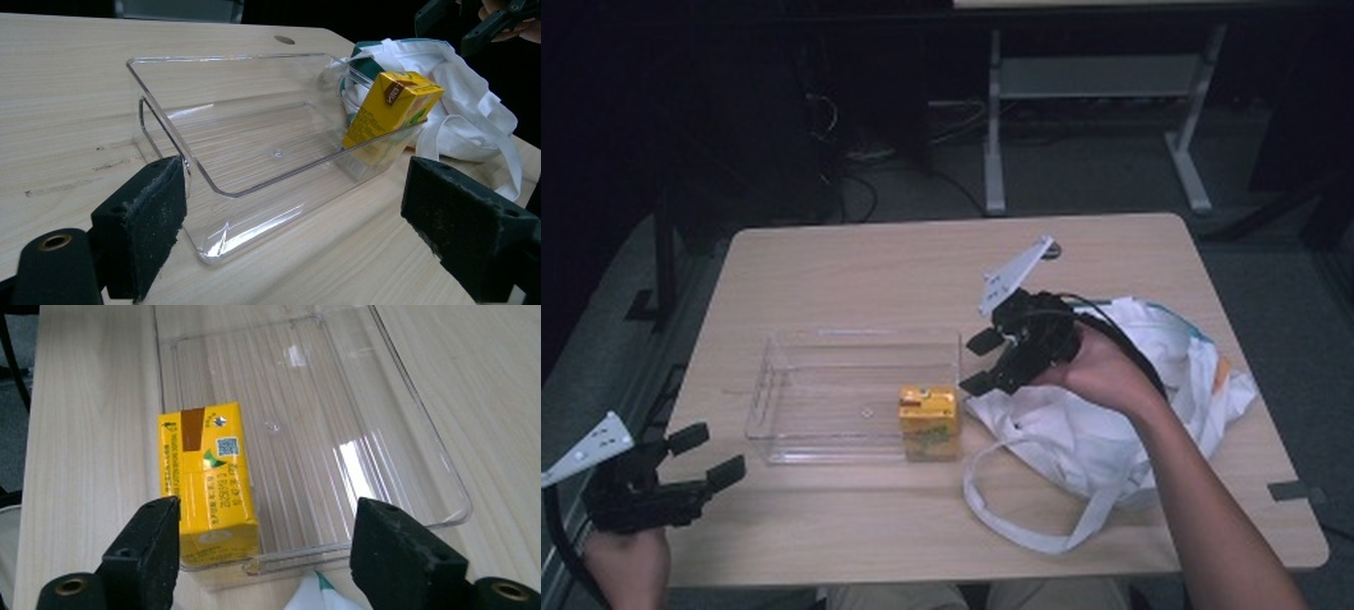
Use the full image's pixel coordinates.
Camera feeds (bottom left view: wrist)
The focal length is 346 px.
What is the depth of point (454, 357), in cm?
31.4
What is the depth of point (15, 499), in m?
0.50
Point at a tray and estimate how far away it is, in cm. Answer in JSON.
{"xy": [411, 434], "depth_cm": 28.2}
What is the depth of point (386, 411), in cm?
29.3
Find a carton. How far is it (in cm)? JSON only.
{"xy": [210, 483], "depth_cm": 14.9}
